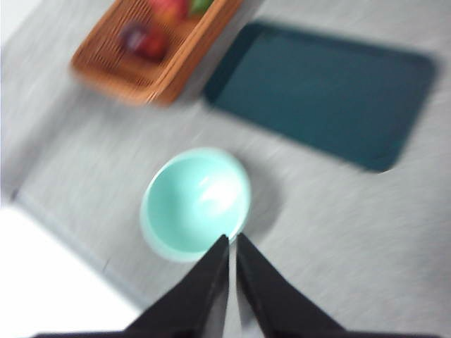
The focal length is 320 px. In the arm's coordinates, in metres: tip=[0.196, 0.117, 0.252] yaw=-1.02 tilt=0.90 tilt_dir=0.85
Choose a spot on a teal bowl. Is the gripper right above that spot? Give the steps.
Teal bowl: pixel (196, 200)
Going straight down, the gripper lands at: (310, 298)
Offset right in the image ≈ -0.127 m
Offset up in the image ≈ 0.117 m
Image right, in the arm's axes = (cos(yaw), sin(yaw)) = (cos(-1.02), sin(-1.02)) = (0.523, -0.852)
Image up, in the arm's axes = (-sin(yaw), cos(yaw)) = (0.852, 0.523)
Move = offset right · image right + offset up · image up = -0.127 · (0.523, -0.852) + 0.117 · (0.852, 0.523) = (0.033, 0.169) m
Goal = tip + move = (0.196, 0.117) + (0.033, 0.169) = (0.229, 0.286) m
Distance to move = √(0.033² + 0.169²) = 0.172 m
Lined up (within 0.02 m)? 0.172 ≥ 0.02, so no
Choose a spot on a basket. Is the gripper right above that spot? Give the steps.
Basket: pixel (139, 81)
Going straight down, the gripper lands at: (310, 298)
Offset right in the image ≈ -0.225 m
Offset up in the image ≈ 0.320 m
Image right, in the arm's axes = (cos(yaw), sin(yaw)) = (cos(-1.02), sin(-1.02)) = (0.523, -0.852)
Image up, in the arm's axes = (-sin(yaw), cos(yaw)) = (0.852, 0.523)
Move = offset right · image right + offset up · image up = -0.225 · (0.523, -0.852) + 0.320 · (0.852, 0.523) = (0.155, 0.359) m
Goal = tip + move = (0.196, 0.117) + (0.155, 0.359) = (0.351, 0.476) m
Distance to move = √(0.155² + 0.359²) = 0.391 m
Lined up (within 0.02 m)? 0.391 ≥ 0.02, so no
